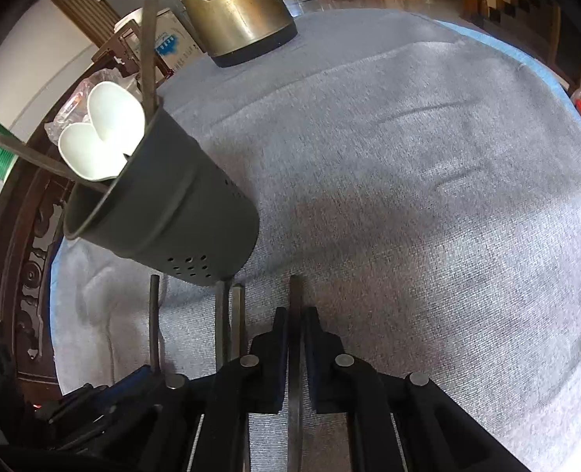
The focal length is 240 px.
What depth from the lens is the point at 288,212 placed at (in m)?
0.153

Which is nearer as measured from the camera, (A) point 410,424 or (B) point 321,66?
(A) point 410,424

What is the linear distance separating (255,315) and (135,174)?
98mm

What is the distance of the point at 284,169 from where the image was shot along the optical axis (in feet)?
0.556

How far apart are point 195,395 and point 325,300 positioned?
82 mm

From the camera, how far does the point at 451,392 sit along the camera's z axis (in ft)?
0.266

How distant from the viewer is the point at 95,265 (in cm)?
22.7

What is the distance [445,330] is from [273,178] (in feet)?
0.479

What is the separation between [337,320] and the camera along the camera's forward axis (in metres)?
0.117

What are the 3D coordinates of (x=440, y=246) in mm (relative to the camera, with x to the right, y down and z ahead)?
(81, 4, 112)

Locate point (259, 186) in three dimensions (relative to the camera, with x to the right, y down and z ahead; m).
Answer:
(-0.022, -0.036, 0.170)

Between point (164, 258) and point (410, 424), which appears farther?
point (164, 258)

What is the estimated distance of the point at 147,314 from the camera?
0.537 ft

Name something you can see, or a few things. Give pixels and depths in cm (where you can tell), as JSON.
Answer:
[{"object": "dark grey perforated utensil holder", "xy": [166, 217], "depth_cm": 8.8}, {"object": "brass-coloured kettle", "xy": [240, 11]}]

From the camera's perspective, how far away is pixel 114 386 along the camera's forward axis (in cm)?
10.7

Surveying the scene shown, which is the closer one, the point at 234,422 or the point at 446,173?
the point at 234,422

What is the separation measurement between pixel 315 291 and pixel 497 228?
11.6cm

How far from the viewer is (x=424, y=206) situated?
4.86 inches
